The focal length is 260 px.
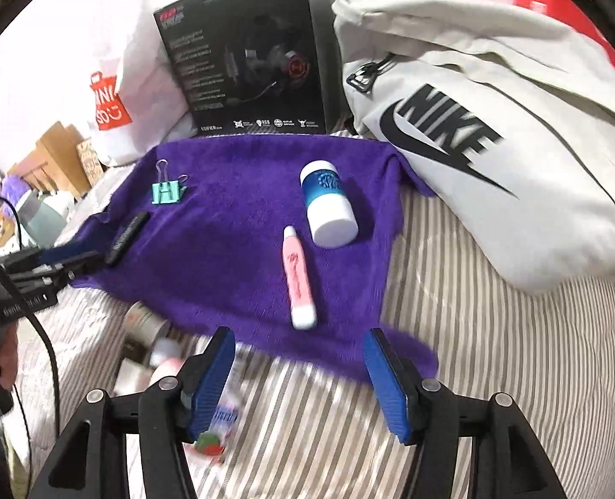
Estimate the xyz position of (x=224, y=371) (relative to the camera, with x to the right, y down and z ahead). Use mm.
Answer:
(-32, 46, 89)

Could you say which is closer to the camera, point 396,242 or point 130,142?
point 396,242

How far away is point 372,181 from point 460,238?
0.099 meters

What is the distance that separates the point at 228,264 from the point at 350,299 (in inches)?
4.18

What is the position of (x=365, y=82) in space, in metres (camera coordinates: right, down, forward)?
(0.061, -0.175, 0.229)

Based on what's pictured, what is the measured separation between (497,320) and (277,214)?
8.42 inches

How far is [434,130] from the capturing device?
176 millimetres

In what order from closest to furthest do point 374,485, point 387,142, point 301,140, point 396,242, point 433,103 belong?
point 374,485 → point 433,103 → point 396,242 → point 387,142 → point 301,140

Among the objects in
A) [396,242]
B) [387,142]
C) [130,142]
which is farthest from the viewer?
[130,142]

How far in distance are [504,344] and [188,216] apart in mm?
318

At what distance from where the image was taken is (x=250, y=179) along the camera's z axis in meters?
0.280

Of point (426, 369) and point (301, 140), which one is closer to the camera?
point (426, 369)

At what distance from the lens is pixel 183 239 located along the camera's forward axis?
24.3 centimetres

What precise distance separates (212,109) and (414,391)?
1.317ft

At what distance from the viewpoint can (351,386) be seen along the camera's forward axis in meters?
0.153

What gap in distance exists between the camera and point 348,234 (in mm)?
202

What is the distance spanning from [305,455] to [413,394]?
11.3 centimetres

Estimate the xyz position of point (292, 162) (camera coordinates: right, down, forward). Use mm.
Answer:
(-15, -95, 276)

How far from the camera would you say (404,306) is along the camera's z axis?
0.182 meters

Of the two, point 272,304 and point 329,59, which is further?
point 329,59

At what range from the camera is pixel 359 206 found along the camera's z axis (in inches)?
9.23

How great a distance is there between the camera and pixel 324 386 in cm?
15.7

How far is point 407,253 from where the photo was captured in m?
0.209
